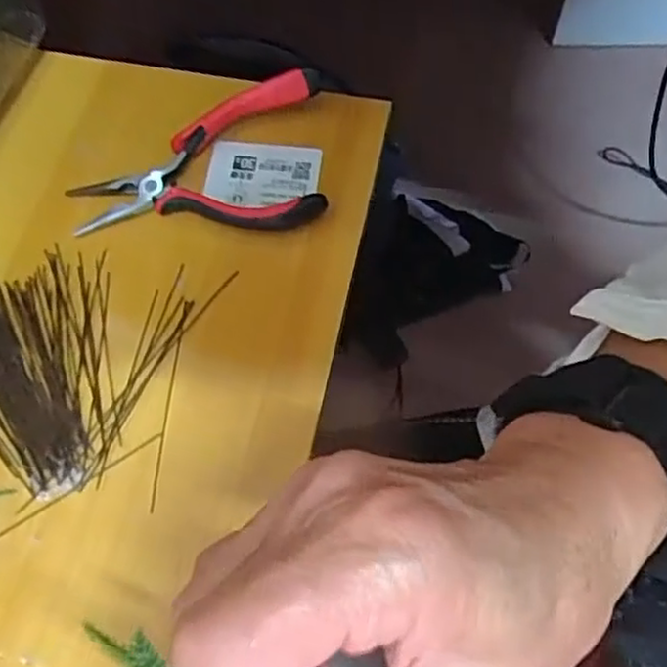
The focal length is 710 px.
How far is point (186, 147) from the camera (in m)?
0.354
